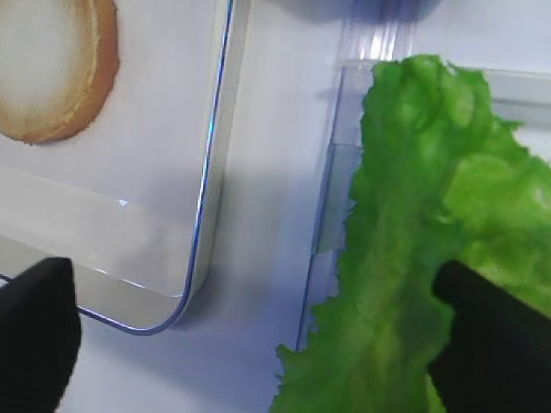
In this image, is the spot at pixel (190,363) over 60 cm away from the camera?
no

